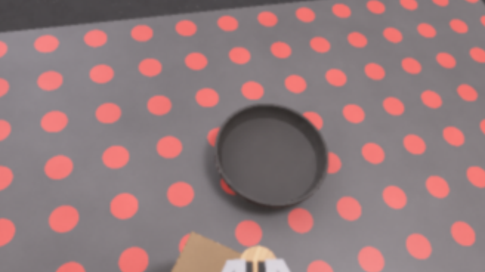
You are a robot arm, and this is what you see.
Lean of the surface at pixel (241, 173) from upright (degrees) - 90°
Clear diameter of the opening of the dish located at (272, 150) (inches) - 2.4 in
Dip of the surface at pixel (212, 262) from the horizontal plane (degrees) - 0°
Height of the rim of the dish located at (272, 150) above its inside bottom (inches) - 0.3 in
